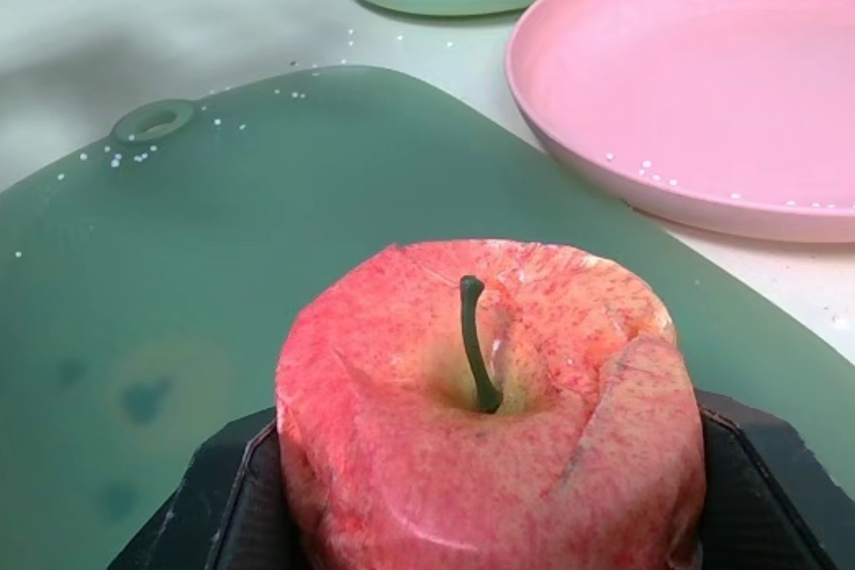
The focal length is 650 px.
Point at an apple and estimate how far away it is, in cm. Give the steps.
Pixel: (488, 421)
Edge pixels: (289, 503), (702, 476)
Apparent size = sqrt((702 - 289)^2 + (503 - 476)^2) = 414 px
True size: about 4.9 cm
Distance from the camera = focal length * true size / apparent size = 650 * 4.9 / 414 = 7.7 cm
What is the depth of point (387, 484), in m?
0.069
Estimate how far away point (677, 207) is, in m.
0.197
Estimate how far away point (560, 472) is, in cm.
6.8
